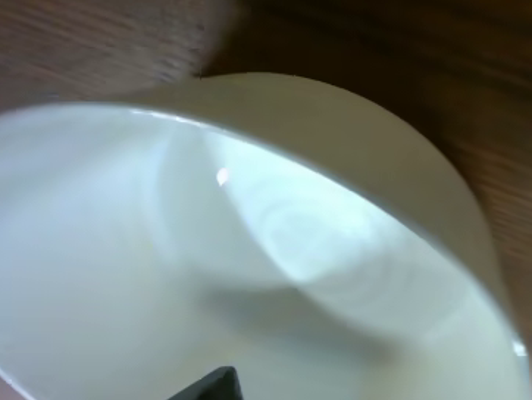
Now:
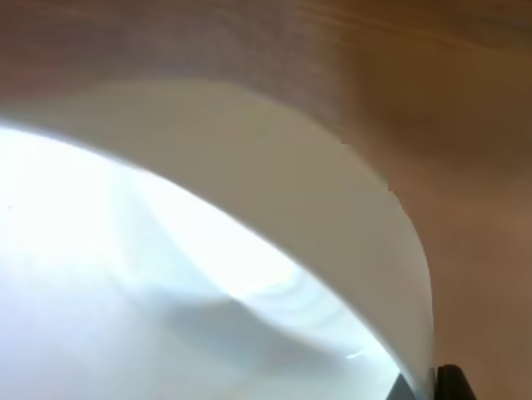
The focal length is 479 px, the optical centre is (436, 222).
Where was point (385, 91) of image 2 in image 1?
[497, 243]
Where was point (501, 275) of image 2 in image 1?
out of view
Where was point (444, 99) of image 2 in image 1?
out of view
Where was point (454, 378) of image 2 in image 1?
on the gripper
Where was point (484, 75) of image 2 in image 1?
out of view
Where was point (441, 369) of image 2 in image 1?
on the gripper
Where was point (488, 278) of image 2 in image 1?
out of view
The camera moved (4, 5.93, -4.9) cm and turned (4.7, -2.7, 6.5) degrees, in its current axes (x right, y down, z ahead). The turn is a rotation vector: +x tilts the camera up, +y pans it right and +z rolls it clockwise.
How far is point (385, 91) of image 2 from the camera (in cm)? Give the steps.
In image 1: (497, 243)
Lens distortion: small
With the camera's turn undone = (497, 243) rotated by (-4.7, 2.7, -6.5) degrees = (525, 274)
Shift in y = 274 - 91 = 183 px
Pixels from centre = 274 - 222 = 52 px
Depth = (focal length * move down - pixels from centre * move ahead) / shift = (479 * 5.93 - 52 * (-4.9)) / 183 = (2840.47 - (-254.8)) / 183 = 3095.27 / 183 = 16.9 cm
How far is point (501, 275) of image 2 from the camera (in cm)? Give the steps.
In image 1: out of view, so can't triangulate
Estimated depth ≈ 20.4 cm
